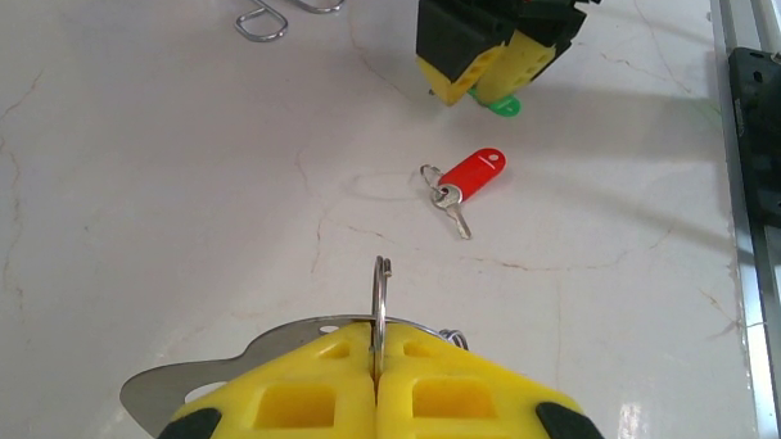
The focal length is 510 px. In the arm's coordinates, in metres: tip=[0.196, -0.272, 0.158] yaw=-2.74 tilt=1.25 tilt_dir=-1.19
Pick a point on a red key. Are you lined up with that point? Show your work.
Red key: at (486, 164)
Where the gripper would land if lowered vertically: below the image
Error right in the image ≈ 0.073 m
Error up in the image ≈ 0.183 m
Image right, in the arm's axes = (cos(yaw), sin(yaw)) = (cos(-2.74), sin(-2.74)) = (-0.920, -0.391)
Image up, in the arm's axes = (-sin(yaw), cos(yaw)) = (0.391, -0.920)
Move = error right * image right + error up * image up = 0.073 * (-0.920, -0.391) + 0.183 * (0.391, -0.920) = (0.004, -0.197) m
Target = tip + move = (0.196, -0.272) + (0.004, -0.197) = (0.200, -0.469) m
Distance to move = sqrt(0.004^2 + (-0.197)^2) = 0.197 m
Lined up (within 0.02 m)? 0.197 >= 0.02, so no
